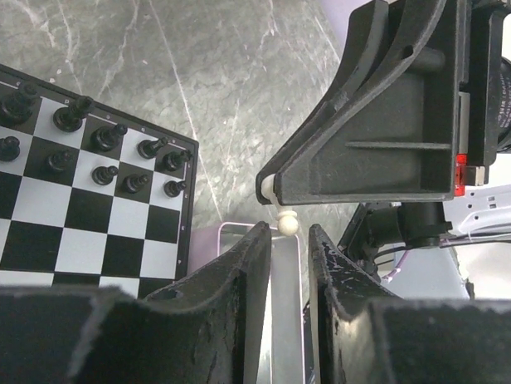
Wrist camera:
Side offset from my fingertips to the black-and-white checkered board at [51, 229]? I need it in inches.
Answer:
6.9 in to the left
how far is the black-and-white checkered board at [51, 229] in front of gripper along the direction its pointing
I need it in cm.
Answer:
5.5 cm
